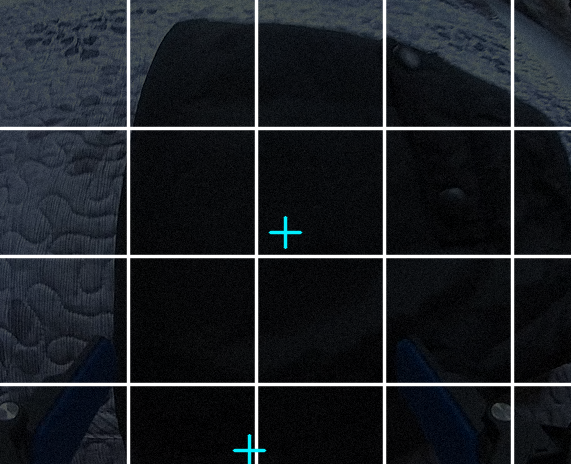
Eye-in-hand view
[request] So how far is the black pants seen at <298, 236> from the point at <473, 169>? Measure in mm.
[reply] 106 millimetres.
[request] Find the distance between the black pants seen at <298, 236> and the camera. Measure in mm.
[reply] 122 millimetres.
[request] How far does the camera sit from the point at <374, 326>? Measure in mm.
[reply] 115 millimetres.
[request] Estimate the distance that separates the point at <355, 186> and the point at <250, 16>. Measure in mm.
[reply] 349 millimetres.
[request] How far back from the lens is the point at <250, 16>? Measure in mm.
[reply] 370 millimetres.
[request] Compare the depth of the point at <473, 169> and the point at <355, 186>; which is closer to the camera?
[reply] The point at <355, 186>.
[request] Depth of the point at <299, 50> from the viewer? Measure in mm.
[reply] 152 millimetres.
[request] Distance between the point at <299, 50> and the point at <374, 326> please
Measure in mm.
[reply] 128 millimetres.
